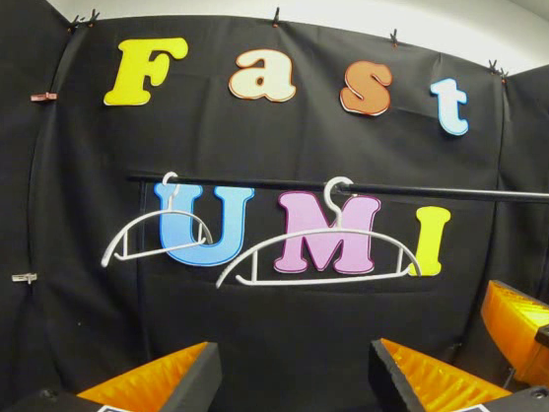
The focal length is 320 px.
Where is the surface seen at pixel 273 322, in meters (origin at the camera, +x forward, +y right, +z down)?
(1.052, -0.008, 0.472)

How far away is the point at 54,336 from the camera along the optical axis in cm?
94.2

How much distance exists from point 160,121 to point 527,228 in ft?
4.957

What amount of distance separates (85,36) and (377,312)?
1.703m

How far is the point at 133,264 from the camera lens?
1017 millimetres

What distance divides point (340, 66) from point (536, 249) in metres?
1.151

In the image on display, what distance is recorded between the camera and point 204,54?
99.2 cm

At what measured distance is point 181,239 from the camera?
3.290 feet

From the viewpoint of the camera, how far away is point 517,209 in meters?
1.068

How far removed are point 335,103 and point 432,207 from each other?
0.568m

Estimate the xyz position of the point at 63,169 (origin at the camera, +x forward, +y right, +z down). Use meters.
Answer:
(0.961, -0.776, -0.144)

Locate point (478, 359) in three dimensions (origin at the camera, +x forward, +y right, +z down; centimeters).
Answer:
(103.5, 89.5, 79.7)

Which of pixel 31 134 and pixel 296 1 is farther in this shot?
pixel 296 1

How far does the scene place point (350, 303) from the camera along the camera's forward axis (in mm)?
1079

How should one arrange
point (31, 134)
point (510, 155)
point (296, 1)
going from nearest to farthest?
point (31, 134)
point (510, 155)
point (296, 1)

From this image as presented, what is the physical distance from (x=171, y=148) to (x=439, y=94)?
1041 mm

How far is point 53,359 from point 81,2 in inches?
80.87

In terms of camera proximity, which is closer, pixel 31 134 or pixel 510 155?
pixel 31 134

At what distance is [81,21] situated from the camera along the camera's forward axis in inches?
35.94

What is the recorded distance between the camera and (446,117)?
3.501 ft

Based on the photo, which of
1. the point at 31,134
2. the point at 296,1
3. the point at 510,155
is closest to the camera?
the point at 31,134

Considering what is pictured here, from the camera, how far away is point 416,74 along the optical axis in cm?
105.9
